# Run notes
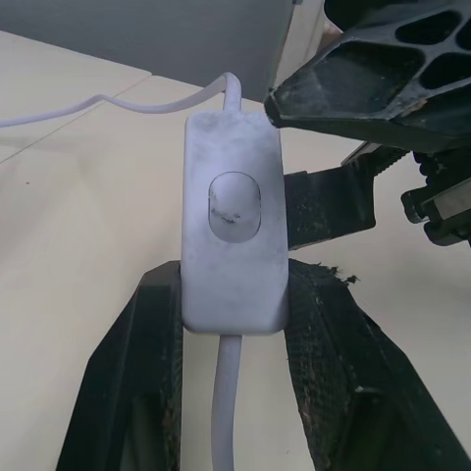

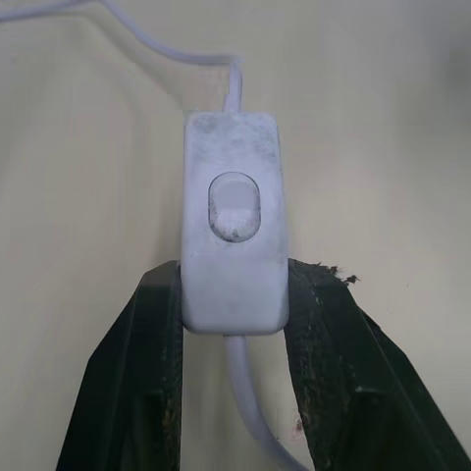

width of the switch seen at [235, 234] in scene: 0.4in
